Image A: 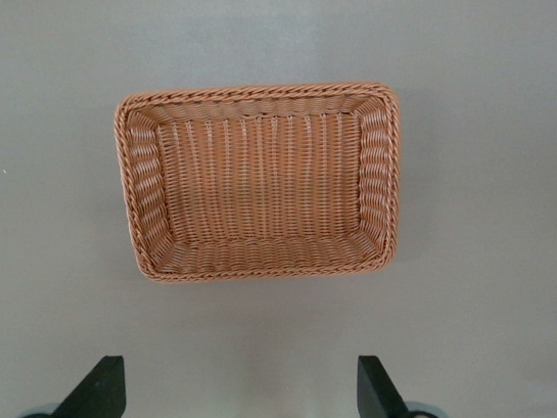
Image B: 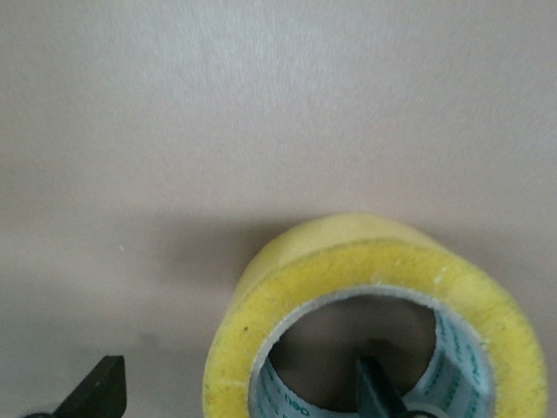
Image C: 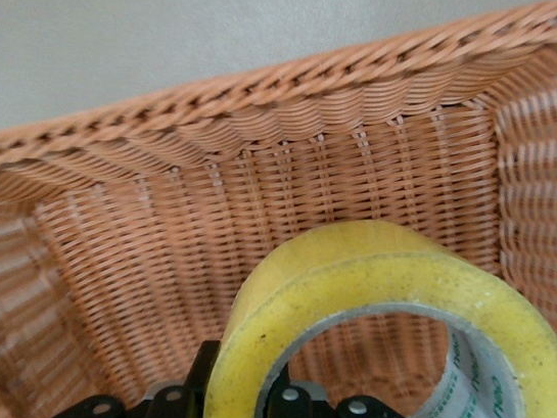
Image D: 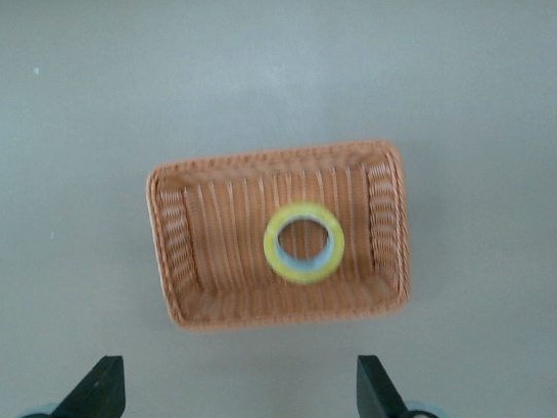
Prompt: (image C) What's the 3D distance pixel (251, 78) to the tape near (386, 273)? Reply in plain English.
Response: Pixel (251, 78) and the tape near (386, 273) are 0.099 m apart.

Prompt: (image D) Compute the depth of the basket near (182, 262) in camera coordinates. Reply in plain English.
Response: The camera sees the basket near (182, 262) at a depth of 0.576 m.

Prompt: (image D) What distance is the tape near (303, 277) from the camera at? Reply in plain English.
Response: Along the camera's viewing axis, the tape near (303, 277) is 0.561 m out.

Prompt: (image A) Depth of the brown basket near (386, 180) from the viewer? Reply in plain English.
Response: The range from the camera to the brown basket near (386, 180) is 0.507 m.

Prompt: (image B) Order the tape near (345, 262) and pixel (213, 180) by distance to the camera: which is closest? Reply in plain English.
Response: For the tape near (345, 262) versus pixel (213, 180), closer to the camera is the tape near (345, 262).

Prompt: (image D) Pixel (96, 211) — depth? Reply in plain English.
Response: Pixel (96, 211) appears at a camera distance of 0.596 m.

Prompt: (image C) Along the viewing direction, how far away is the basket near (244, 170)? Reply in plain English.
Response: Seen from the camera, the basket near (244, 170) lies at a depth of 0.229 m.

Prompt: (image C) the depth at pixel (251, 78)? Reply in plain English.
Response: Pixel (251, 78) lies at roughly 0.163 m from the camera.

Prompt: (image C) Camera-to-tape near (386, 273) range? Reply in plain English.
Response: The depth at the tape near (386, 273) is 0.107 m.

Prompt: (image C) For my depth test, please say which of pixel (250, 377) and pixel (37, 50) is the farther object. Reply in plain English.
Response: Of pixel (250, 377) and pixel (37, 50), the one with the larger depth is pixel (37, 50).

